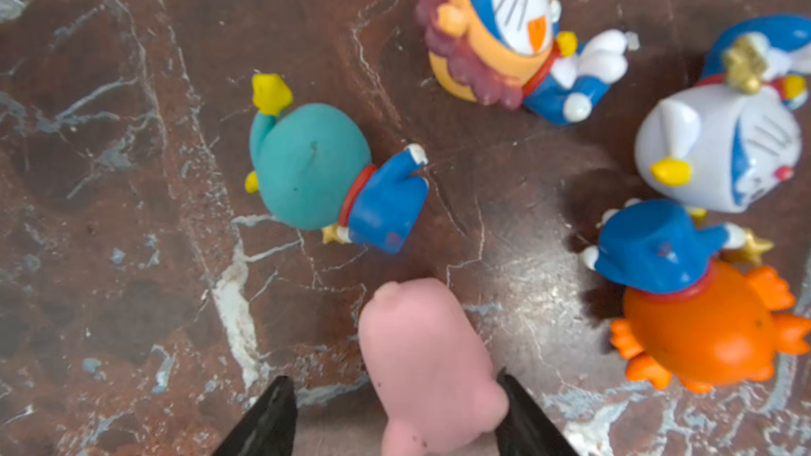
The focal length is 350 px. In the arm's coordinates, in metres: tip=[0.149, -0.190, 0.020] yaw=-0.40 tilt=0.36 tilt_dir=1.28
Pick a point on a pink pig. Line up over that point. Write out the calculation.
Pink pig: at (425, 357)
Going straight down, the gripper lands at: (390, 398)
Offset right in the image ≈ 0.008 m
Offset up in the image ≈ 0.017 m
Image right, in the arm's axes = (cos(yaw), sin(yaw)) = (cos(-0.40), sin(-0.40)) = (0.921, -0.389)
Image up, in the arm's axes = (-sin(yaw), cos(yaw)) = (0.389, 0.921)
Move = offset right · image right + offset up · image up = 0.008 · (0.921, -0.389) + 0.017 · (0.389, 0.921) = (0.014, 0.013) m
New position = tip + move = (0.149, -0.190) + (0.014, 0.013) = (0.163, -0.177) m
Distance to move = √(0.014² + 0.013²) = 0.019 m
Lined up to begin with (within 0.02 m)? 0.019 < 0.02, so yes
